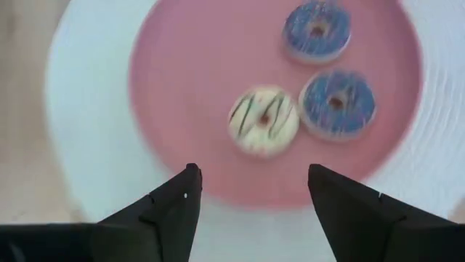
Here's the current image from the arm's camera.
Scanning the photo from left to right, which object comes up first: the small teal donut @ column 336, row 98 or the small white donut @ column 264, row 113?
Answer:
the small white donut
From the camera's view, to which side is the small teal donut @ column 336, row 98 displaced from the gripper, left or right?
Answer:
right
